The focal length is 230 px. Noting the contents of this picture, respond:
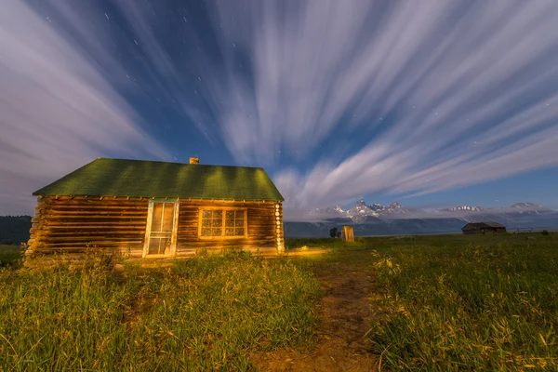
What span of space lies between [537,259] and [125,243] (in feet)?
55.7

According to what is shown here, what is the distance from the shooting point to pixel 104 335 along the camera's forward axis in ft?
11.3

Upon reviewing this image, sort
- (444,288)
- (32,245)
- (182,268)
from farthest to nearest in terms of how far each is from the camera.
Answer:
(32,245) > (182,268) > (444,288)

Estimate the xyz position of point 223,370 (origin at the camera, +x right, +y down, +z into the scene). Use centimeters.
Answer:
(-68, 225, 287)

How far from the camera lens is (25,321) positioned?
11.6ft

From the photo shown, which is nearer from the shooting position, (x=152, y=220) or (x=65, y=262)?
(x=65, y=262)

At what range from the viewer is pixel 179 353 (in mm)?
3184

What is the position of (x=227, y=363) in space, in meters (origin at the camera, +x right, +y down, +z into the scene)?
(-0.67, 2.28, 3.03)

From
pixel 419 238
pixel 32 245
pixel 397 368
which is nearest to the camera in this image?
pixel 397 368

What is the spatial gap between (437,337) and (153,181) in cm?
1568

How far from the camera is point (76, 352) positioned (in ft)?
9.96

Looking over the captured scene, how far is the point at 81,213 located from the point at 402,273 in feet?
49.4

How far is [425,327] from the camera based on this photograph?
3.03m

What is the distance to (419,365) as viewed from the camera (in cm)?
268

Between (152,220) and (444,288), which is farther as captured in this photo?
(152,220)

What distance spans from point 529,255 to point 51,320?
40.2 ft

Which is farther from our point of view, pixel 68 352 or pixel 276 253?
pixel 276 253

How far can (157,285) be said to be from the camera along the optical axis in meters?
5.81

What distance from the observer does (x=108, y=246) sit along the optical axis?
12.4m

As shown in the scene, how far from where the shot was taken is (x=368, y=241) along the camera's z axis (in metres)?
24.4

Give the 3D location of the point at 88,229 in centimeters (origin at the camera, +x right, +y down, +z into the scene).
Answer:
(-999, 227, 1234)

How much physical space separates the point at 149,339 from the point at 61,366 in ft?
3.13

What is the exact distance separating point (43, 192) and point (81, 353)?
12.8 meters
